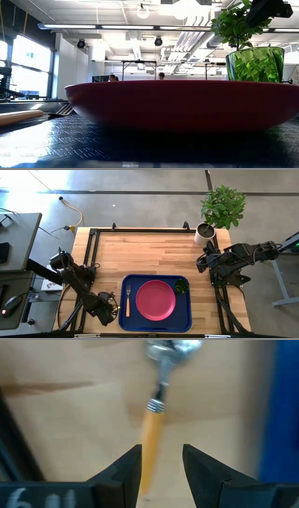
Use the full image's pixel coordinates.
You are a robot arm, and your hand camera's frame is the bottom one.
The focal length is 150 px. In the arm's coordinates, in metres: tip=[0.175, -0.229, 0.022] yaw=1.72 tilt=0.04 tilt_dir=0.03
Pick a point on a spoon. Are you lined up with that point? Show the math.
Spoon: pixel (154, 428)
Going straight down, the gripper lands at: (161, 431)
Error right in the picture ≈ -0.007 m
Error up in the picture ≈ 0.004 m
Picture right, in the arm's axes = (cos(yaw), sin(yaw)) = (cos(1.72), sin(1.72)) = (-0.149, 0.989)
Picture up, in the arm's axes = (-sin(yaw), cos(yaw)) = (-0.989, -0.149)
Move = error right × picture right + error up × picture up = -0.007 × (-0.149, 0.989) + 0.004 × (-0.989, -0.149) = (-0.003, -0.008) m
Target = tip + move = (0.175, -0.229) + (-0.003, -0.008) = (0.172, -0.237) m
Length of the move = √((-0.003)² + (-0.008)²) = 0.009 m
Lined up (within 0.02 m)? 0.009 < 0.02, so yes
